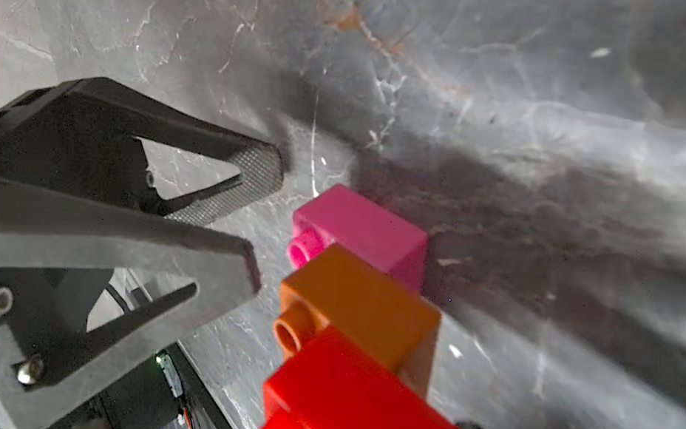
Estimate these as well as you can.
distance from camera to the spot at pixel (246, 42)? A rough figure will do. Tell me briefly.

About 17 cm from the camera.

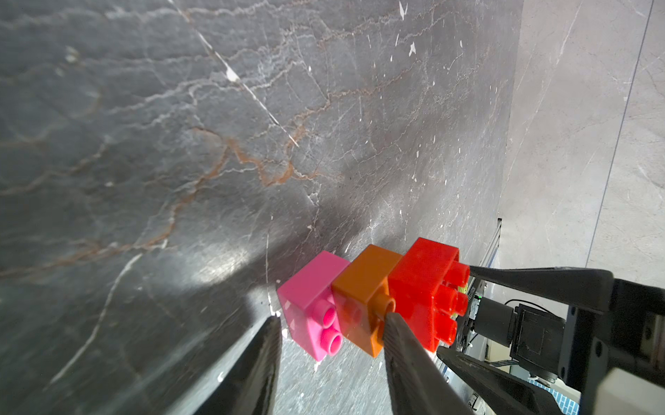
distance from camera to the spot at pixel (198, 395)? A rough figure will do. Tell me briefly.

About 9 cm from the camera.

